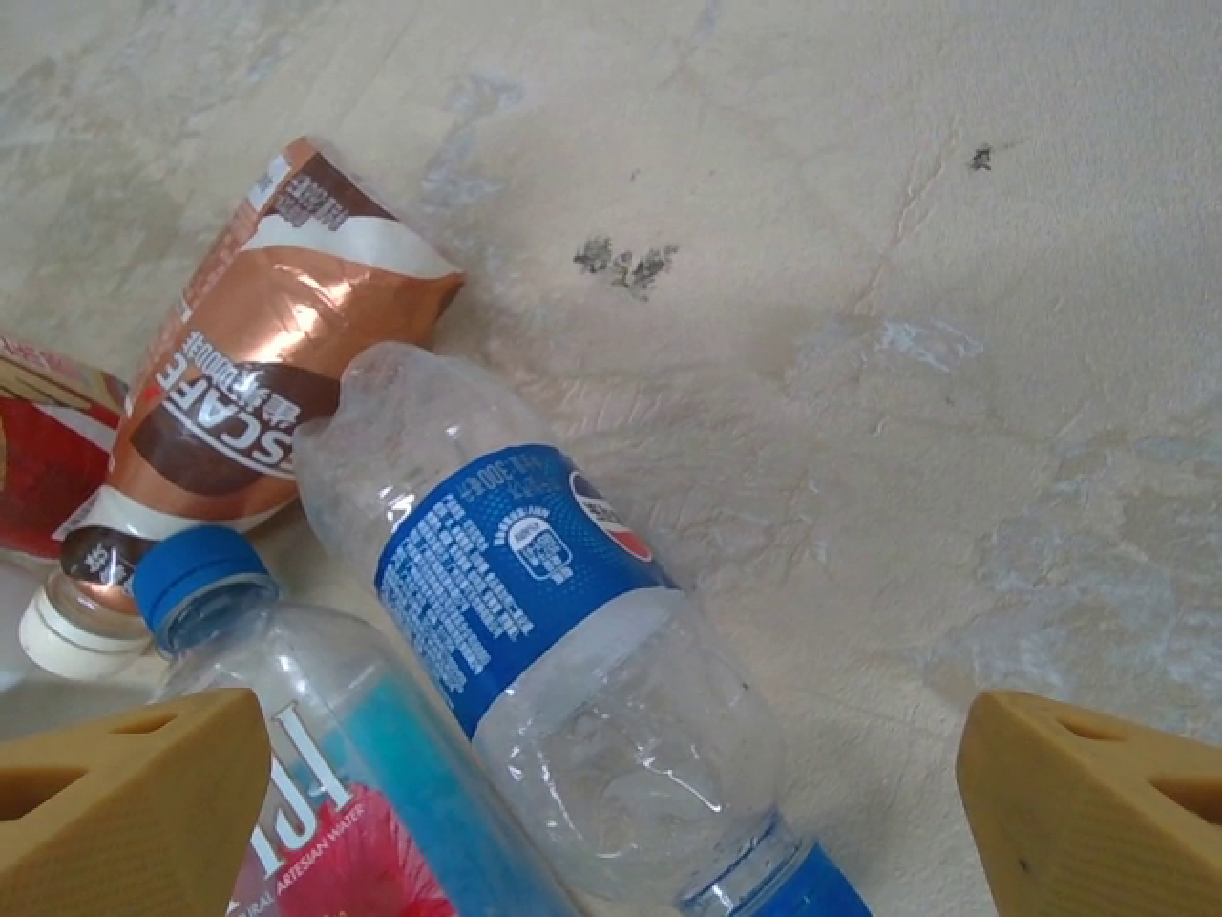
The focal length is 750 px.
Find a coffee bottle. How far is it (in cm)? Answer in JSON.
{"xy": [249, 381], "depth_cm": 18.4}
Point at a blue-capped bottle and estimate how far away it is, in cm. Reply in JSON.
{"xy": [325, 765], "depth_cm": 14.6}
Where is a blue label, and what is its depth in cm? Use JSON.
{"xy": [533, 612], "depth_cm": 14.0}
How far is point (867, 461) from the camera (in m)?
0.183
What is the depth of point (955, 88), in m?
0.206
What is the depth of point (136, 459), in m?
0.193
